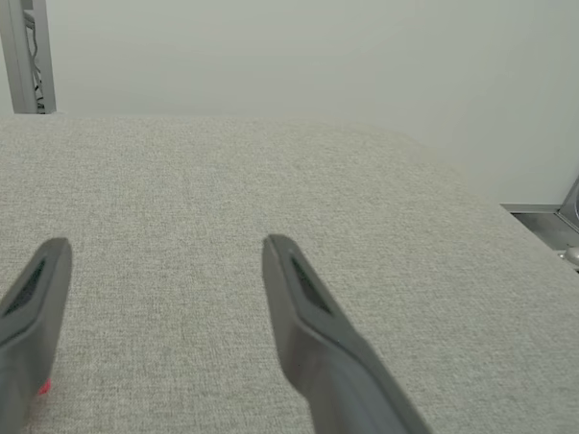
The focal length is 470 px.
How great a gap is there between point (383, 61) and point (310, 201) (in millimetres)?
493

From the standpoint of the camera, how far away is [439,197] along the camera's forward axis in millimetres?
385

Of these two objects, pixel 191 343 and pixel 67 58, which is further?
pixel 67 58

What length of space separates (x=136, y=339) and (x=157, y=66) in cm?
53.5

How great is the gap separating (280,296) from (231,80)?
0.650 m

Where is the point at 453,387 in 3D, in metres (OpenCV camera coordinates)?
(0.067, 0.072, 0.236)

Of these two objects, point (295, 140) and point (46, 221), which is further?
point (295, 140)

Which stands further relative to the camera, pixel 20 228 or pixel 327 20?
pixel 327 20

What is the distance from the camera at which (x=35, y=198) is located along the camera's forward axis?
272 mm

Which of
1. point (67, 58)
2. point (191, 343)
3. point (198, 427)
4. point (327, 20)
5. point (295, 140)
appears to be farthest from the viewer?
point (327, 20)

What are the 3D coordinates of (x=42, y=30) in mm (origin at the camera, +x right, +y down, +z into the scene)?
(-328, -254, 570)

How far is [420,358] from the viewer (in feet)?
0.802

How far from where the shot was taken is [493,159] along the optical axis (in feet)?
3.104

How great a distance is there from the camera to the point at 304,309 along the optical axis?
89 millimetres

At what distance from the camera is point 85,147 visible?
13.40 inches

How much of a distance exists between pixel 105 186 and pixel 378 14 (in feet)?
1.803

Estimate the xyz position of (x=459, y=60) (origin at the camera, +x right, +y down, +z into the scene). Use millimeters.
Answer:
(253, -241, 794)

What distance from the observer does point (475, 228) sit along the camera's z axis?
0.358m

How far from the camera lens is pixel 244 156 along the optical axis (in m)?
0.374

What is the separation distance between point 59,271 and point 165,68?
62.8 centimetres

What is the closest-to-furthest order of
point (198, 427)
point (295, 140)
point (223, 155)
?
1. point (198, 427)
2. point (223, 155)
3. point (295, 140)

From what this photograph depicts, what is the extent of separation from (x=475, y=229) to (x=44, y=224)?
277 millimetres

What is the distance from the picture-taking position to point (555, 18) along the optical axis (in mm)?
796
